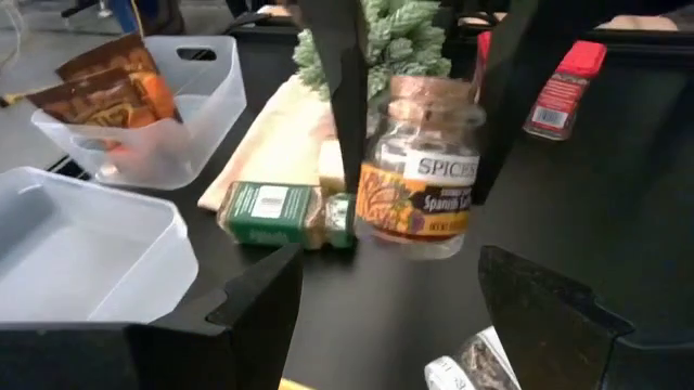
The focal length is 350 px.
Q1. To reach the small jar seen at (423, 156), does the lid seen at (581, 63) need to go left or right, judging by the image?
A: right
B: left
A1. B: left

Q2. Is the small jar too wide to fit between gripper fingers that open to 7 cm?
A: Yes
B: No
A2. B: No

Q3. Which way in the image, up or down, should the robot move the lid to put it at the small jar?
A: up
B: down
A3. B: down

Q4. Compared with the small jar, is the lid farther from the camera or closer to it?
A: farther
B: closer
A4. A: farther

